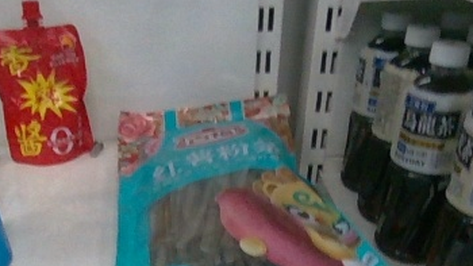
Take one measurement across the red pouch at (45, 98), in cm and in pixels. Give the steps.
True size ≈ 17.5 cm
Opposite edges: (23, 2), (60, 162)
Apparent size = √((60 − 23)² + (162 − 2)²) = 164 px
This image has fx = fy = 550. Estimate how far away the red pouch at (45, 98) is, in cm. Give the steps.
Depth = focal length × true size / apparent size = 550 × 17.5 / 164 = 58.7 cm
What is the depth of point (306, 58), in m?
0.652
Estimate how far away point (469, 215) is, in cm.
42.0
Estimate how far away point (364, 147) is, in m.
0.618
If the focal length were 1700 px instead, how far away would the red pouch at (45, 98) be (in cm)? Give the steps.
Depth = focal length × true size / apparent size = 1700 × 17.5 / 164 = 181.4 cm
